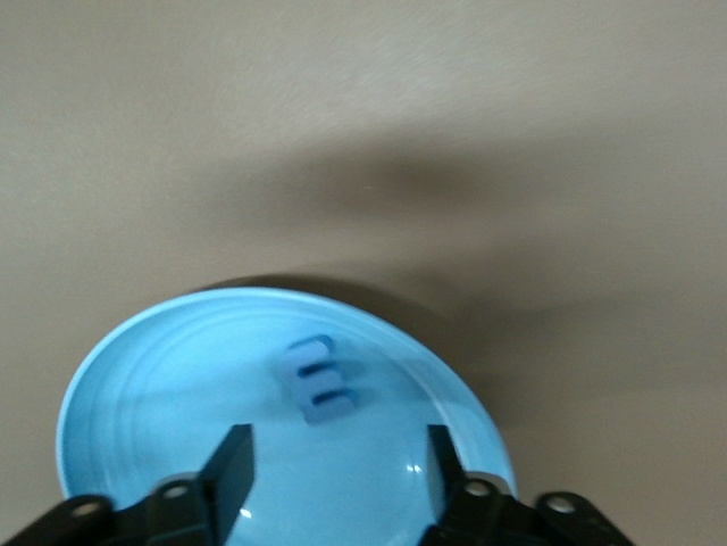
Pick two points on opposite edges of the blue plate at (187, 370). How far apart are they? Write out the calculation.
Actual size ≈ 17.6 cm
Edges: (59, 416), (487, 416)
Size in the image = 487 - 59 = 428 px
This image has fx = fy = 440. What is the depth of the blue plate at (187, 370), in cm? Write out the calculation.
Distance from the camera = focal length · actual size / size in the image = 440 · 17.6 / 428 = 18.1 cm
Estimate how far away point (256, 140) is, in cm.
16.8
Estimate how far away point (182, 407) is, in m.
0.20
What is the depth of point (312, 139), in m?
0.17
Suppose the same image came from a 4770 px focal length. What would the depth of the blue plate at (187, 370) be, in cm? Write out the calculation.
Distance from the camera = focal length · actual size / size in the image = 4770 · 17.6 / 428 = 196.1 cm
